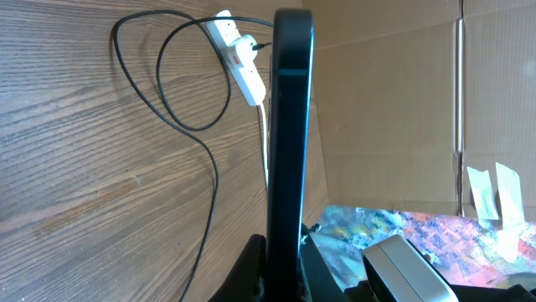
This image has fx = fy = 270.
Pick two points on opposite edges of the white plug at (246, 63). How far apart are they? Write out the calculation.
Actual size ≈ 18.6 cm
Edges: (223, 20), (264, 95)
Size in the image = √((264 − 223)² + (95 − 20)²) = 85 px
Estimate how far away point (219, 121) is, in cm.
54.6
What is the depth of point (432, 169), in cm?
88.3
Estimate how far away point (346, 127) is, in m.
0.975
